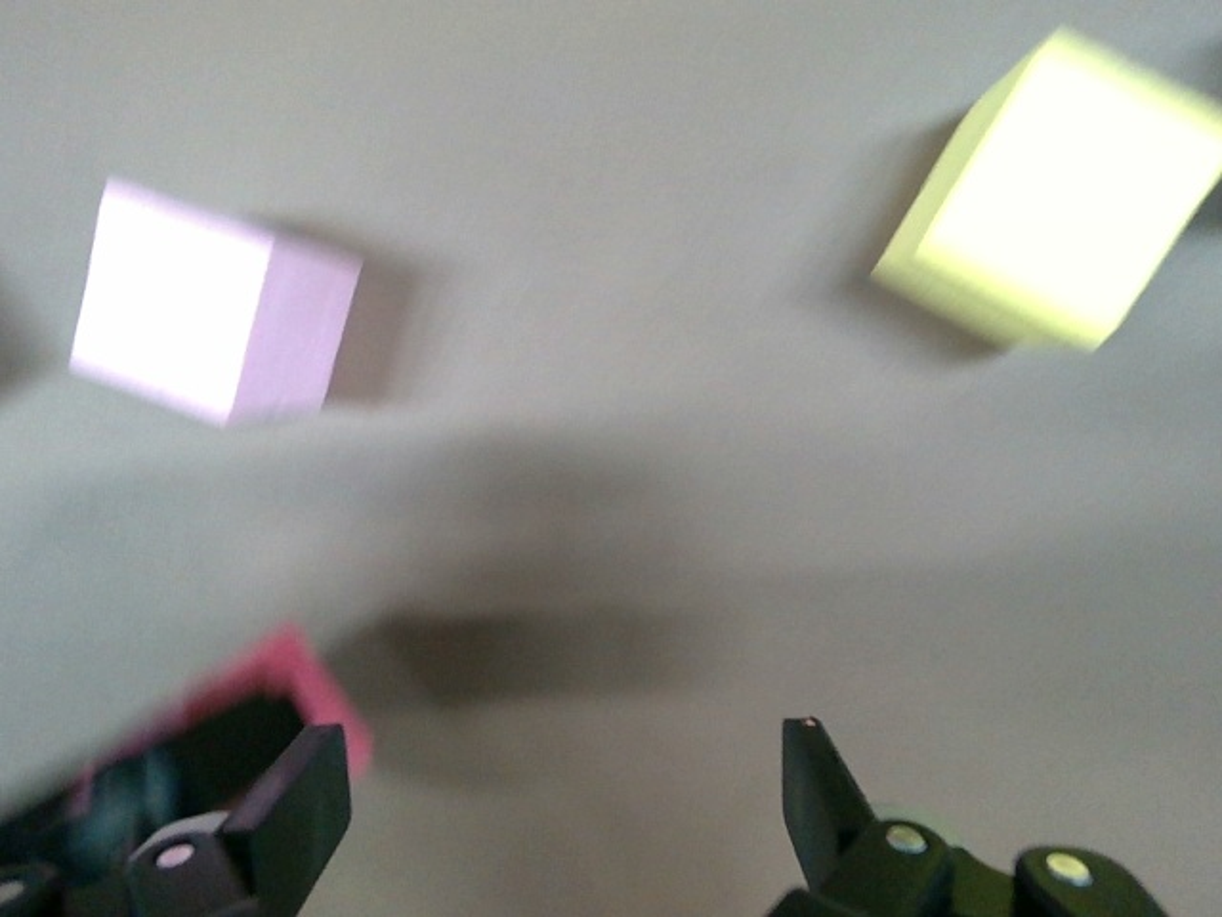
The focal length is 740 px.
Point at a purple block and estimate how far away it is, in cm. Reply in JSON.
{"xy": [214, 316], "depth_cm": 22.1}
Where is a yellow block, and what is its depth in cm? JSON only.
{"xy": [1075, 172], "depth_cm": 20.1}
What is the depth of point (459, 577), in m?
0.308
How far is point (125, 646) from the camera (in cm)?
33.8
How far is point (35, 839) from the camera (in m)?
0.193
